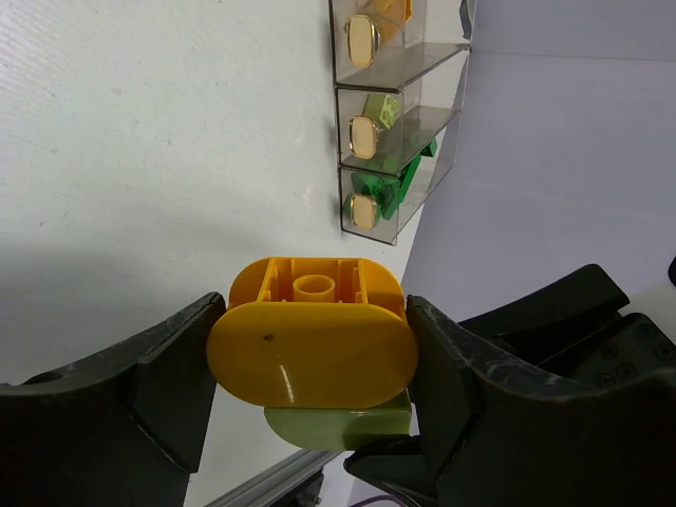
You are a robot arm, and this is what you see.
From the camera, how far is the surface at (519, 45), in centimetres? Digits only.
72.2
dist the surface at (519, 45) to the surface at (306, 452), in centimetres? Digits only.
75.4
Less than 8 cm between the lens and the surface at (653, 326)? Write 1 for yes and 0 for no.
0
